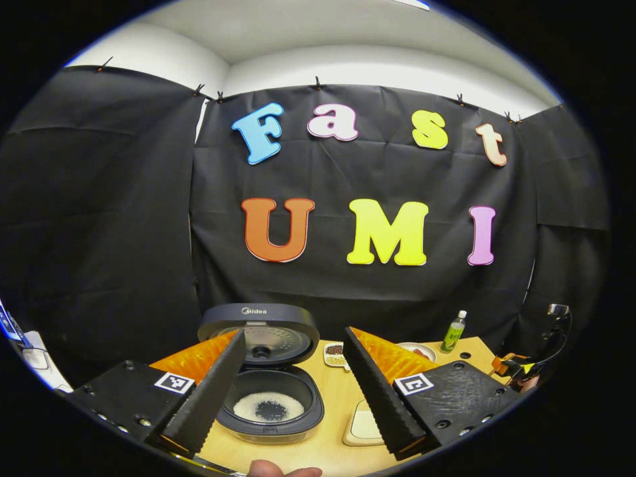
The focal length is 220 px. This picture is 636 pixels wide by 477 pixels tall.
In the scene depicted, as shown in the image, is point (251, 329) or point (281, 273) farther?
point (281, 273)

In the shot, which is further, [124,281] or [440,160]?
[440,160]

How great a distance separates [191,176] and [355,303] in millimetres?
984

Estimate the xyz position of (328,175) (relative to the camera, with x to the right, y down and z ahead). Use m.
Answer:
(0.047, -0.290, 0.831)

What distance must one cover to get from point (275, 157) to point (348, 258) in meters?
0.578

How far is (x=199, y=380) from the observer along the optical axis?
0.064 m

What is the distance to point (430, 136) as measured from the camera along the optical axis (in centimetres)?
74.3

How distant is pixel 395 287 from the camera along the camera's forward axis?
31.29 inches

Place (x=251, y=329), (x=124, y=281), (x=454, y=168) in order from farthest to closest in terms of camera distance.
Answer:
(x=454, y=168)
(x=124, y=281)
(x=251, y=329)

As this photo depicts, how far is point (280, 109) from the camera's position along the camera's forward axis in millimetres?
818

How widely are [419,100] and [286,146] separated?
2.374 feet

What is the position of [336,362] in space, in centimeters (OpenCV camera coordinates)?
(6.8, 46.3, 58.5)

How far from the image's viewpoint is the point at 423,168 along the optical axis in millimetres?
753

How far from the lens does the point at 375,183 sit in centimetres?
79.7

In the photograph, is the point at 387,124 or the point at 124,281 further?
the point at 387,124

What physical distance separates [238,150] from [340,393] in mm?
1137

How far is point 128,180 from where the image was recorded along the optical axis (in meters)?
0.528

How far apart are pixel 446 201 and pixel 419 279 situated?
1.248 ft

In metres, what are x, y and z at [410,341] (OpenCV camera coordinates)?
(0.424, 0.518, 0.779)

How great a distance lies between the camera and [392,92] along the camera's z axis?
0.746 meters

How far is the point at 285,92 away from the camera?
81.8cm

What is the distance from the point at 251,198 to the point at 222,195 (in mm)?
146

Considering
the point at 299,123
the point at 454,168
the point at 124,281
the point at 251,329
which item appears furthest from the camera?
the point at 299,123
